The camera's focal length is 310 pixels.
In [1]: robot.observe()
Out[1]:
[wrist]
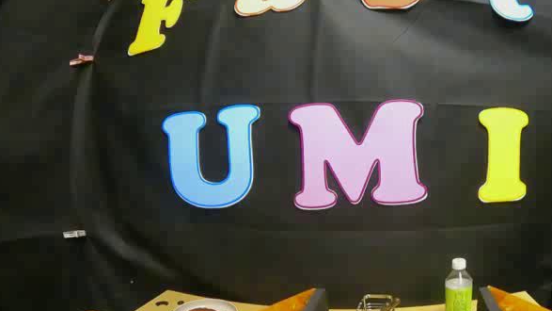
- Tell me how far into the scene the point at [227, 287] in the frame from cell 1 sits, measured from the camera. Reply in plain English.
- The picture puts the point at [227, 287] in the frame from cell 1 at a depth of 92.0 centimetres.
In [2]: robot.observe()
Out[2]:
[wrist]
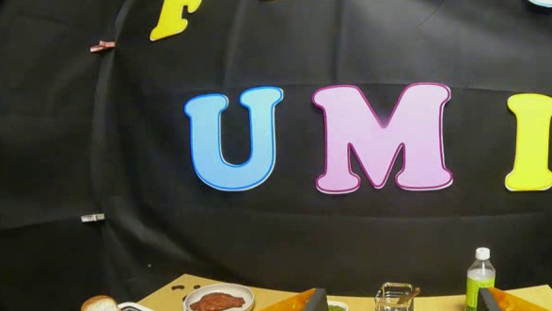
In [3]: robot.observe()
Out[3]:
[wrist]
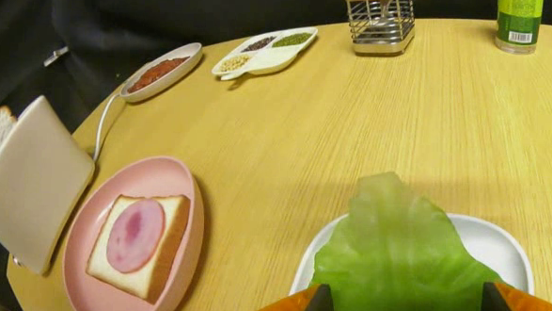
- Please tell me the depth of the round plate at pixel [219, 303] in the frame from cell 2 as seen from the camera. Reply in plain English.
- From where the picture was taken, the round plate at pixel [219, 303] in the frame from cell 2 is about 74.7 centimetres away.
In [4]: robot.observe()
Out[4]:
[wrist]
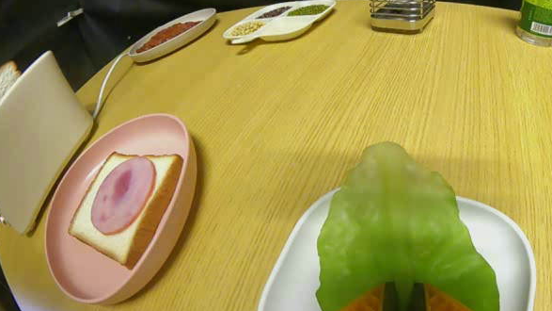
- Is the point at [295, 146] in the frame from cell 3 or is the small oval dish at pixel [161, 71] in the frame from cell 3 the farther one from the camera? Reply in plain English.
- Between the point at [295, 146] in the frame from cell 3 and the small oval dish at pixel [161, 71] in the frame from cell 3, the object deeper in the scene is the small oval dish at pixel [161, 71] in the frame from cell 3.
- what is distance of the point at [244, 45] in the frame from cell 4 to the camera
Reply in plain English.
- The depth of the point at [244, 45] in the frame from cell 4 is 45.9 centimetres.
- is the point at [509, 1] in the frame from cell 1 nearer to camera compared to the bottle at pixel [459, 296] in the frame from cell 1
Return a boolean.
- false
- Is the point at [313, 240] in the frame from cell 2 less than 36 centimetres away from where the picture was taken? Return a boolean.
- false
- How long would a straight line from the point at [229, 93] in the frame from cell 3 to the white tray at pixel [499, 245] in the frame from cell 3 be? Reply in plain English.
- Straight-line distance, the point at [229, 93] in the frame from cell 3 to the white tray at pixel [499, 245] in the frame from cell 3: 40.0 centimetres.
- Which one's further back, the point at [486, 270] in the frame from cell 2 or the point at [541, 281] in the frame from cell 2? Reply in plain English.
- Between the point at [541, 281] in the frame from cell 2 and the point at [486, 270] in the frame from cell 2, the one that lies farther from the camera is the point at [541, 281] in the frame from cell 2.
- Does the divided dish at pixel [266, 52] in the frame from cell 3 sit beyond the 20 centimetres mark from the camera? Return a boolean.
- true
